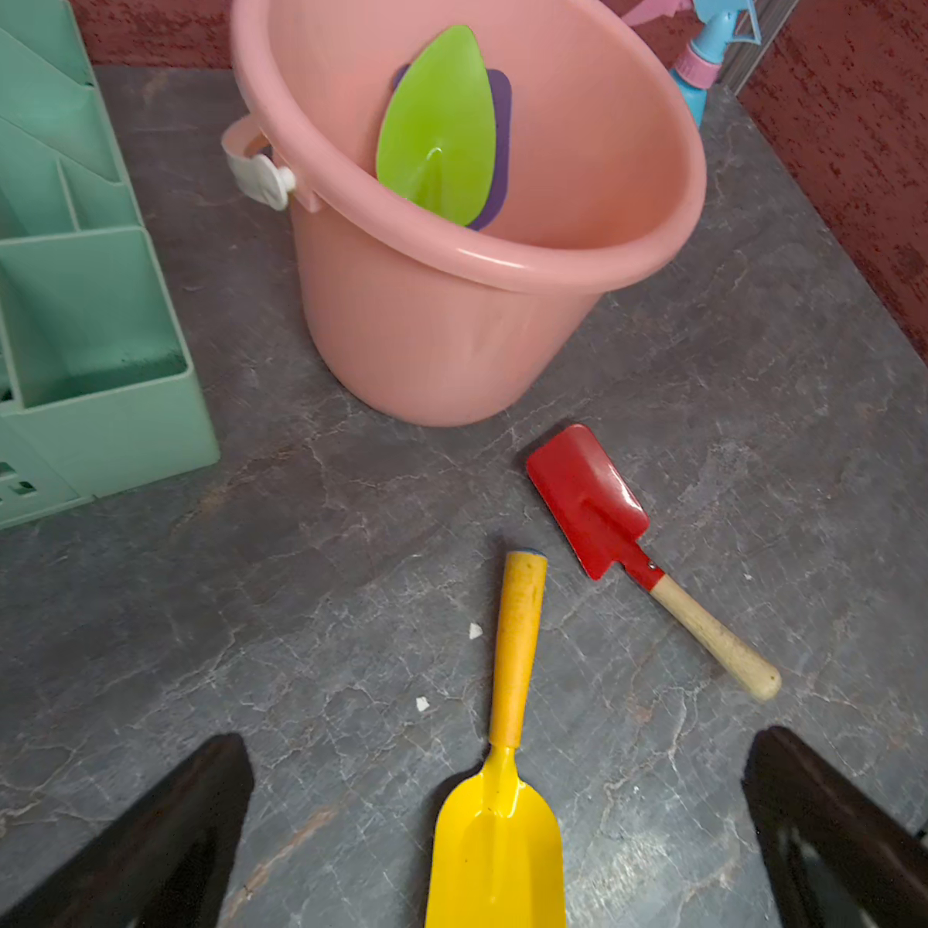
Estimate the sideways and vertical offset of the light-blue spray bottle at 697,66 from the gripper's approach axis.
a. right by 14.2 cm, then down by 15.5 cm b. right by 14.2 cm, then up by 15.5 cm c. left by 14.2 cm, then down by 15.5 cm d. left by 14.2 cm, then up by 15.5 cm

b

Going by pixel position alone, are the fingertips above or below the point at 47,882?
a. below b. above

b

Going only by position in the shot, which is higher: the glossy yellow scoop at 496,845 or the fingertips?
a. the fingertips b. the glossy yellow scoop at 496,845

a

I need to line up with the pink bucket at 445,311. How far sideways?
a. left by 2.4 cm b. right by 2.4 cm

a

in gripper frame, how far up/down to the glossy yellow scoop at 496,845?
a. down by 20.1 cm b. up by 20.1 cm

a

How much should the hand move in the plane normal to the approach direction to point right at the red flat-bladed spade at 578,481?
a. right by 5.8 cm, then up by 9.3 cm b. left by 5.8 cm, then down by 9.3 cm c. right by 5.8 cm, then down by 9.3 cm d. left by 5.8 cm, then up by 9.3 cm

c

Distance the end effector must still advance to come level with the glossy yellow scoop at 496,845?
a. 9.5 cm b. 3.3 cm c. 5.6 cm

a

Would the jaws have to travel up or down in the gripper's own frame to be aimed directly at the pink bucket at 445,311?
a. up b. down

a

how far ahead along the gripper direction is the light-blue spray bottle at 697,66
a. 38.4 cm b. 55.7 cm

a

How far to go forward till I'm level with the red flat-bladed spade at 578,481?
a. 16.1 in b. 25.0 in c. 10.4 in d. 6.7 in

c

